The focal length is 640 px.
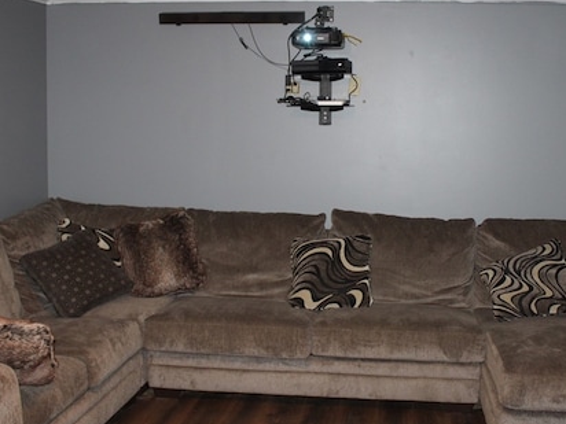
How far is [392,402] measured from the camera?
11.9 ft

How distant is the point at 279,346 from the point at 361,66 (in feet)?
6.38

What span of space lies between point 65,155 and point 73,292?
1.45 meters

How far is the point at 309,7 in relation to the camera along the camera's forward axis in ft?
14.1

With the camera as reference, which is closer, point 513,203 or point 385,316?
point 385,316

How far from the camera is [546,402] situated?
280 centimetres

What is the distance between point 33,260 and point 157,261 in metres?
0.69

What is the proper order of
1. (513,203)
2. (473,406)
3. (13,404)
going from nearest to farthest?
1. (13,404)
2. (473,406)
3. (513,203)

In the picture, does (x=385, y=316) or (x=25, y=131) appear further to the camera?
(x=25, y=131)

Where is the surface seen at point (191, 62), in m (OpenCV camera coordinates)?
(-0.62, -1.03, 4.49)

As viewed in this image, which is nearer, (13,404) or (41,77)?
(13,404)

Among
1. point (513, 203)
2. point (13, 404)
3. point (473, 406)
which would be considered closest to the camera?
point (13, 404)

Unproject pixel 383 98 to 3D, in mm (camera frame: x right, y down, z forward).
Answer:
(679, -766, 4266)

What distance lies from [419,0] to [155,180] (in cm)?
219

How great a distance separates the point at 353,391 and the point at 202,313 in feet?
3.08

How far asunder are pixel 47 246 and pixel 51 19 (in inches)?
67.0

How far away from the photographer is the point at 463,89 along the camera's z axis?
4.18m

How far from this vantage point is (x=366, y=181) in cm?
437

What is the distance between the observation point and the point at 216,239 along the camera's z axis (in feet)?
13.8

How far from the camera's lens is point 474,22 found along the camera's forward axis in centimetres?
411

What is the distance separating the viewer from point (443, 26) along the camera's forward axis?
415cm

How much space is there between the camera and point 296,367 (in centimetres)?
354

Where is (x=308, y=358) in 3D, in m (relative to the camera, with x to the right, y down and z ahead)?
(0.14, 0.80, 3.52)
